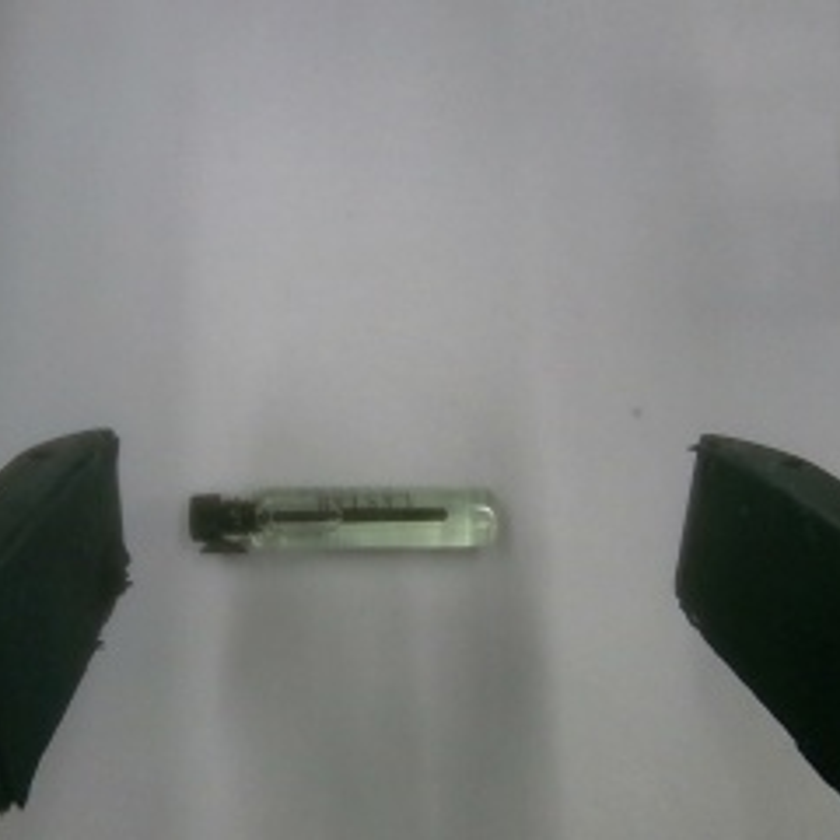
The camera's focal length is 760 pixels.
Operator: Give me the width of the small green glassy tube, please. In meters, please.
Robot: 0.010 m
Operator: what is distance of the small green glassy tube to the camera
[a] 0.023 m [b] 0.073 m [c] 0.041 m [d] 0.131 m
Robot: d
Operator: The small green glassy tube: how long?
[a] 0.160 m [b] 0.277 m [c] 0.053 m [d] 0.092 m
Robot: c
